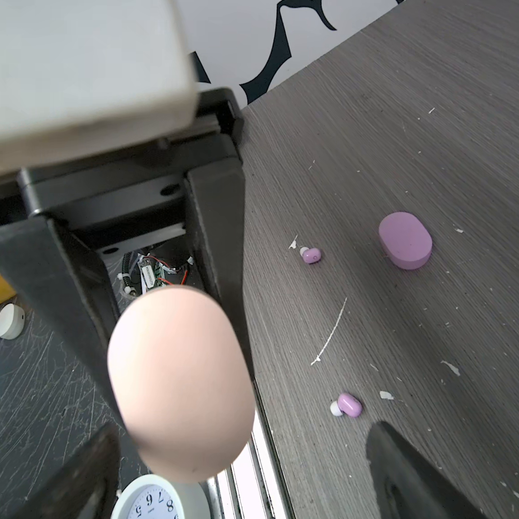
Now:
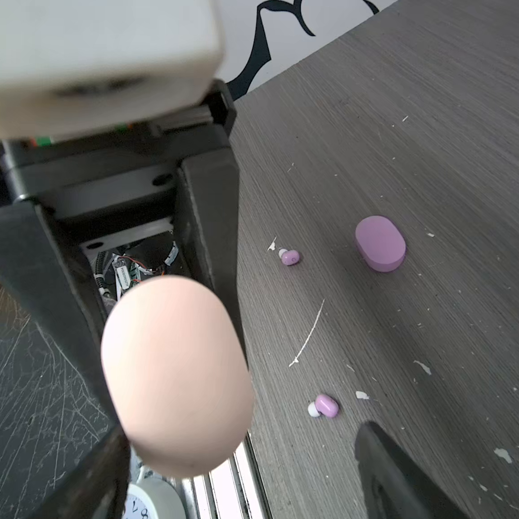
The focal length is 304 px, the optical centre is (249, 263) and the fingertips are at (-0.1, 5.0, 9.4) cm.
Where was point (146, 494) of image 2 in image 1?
[171, 485]
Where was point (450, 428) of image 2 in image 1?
[480, 431]
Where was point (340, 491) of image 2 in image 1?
[364, 491]
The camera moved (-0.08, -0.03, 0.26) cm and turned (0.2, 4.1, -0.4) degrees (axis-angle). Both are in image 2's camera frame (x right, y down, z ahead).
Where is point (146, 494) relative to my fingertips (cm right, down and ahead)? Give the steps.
Same point in image 1: (171, 485)
Lens distortion: small
Corrected for the turn = (171, 485) rotated by (-0.2, -4.1, 0.4) degrees = (145, 491)
Shift in y = 491 - 494 = -3 px, too small to triangulate
Depth by eye ~ 27.8 cm
Right of the camera ~ -9.3 cm
Down from the camera ~ 19.8 cm
From the fingertips = (right, down, depth) - fingertips = (-9.3, 19.8, 27.8) - (-0.1, 5.0, 9.4) = (-9.2, 14.8, 18.4) cm
Would closing now pinch that exact spot? no
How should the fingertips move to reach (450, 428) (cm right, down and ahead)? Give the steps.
Same point in image 1: (480, 431)
Lens distortion: small
Corrected for the turn = (480, 431) rotated by (-0.2, -4.1, 0.4) degrees = (447, 426)
Shift in x = 447 - 450 = -3 px, too small to triangulate
Depth by eye ~ 25.1 cm
Right of the camera ~ 16.7 cm
Down from the camera ~ 12.8 cm
From the fingertips = (right, down, depth) - fingertips = (16.7, 12.8, 25.1) - (-0.1, 5.0, 9.4) = (16.8, 7.8, 15.7) cm
Would closing now pinch that exact spot? no
